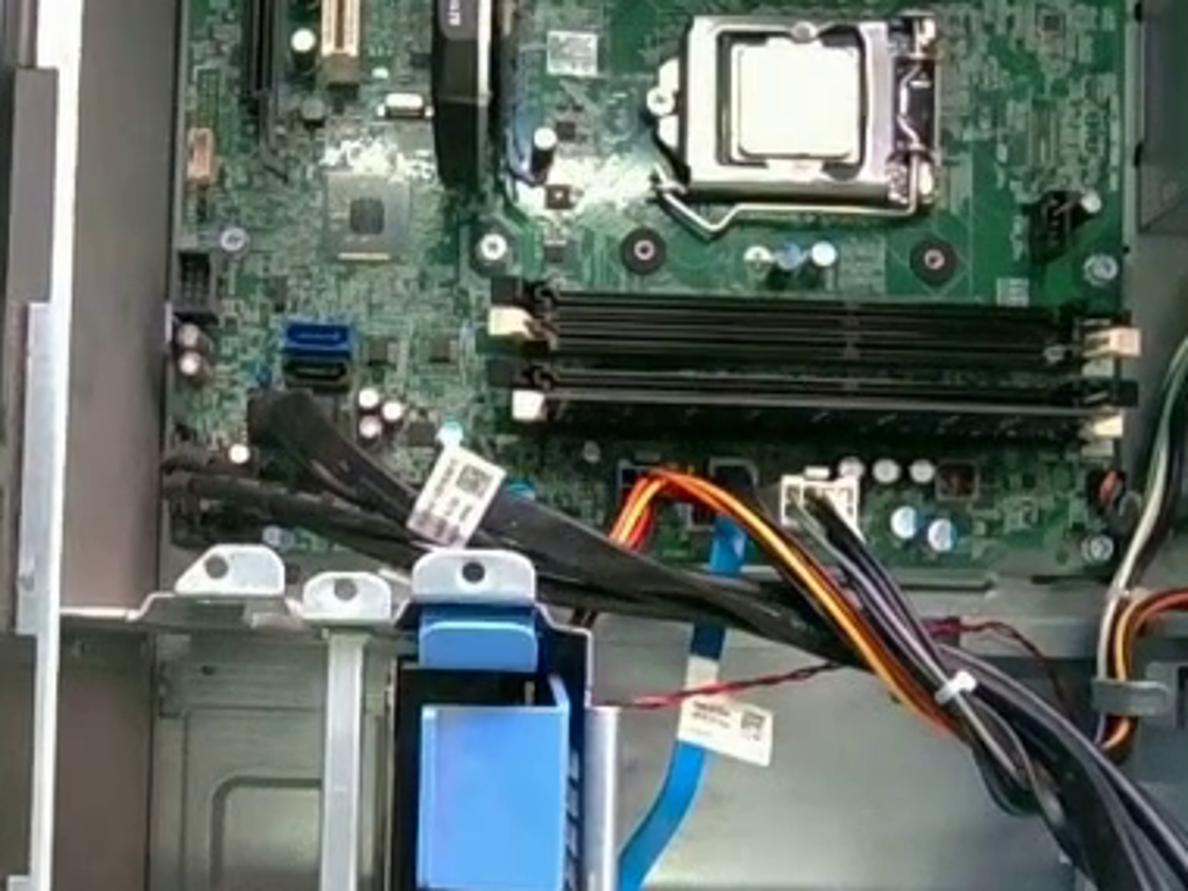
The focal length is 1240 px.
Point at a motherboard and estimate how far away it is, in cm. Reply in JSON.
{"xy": [595, 176], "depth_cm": 31.6}
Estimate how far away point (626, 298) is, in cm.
30.8
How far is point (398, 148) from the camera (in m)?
0.316
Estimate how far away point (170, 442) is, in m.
0.311
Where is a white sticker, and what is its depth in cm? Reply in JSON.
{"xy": [726, 726], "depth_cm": 27.3}
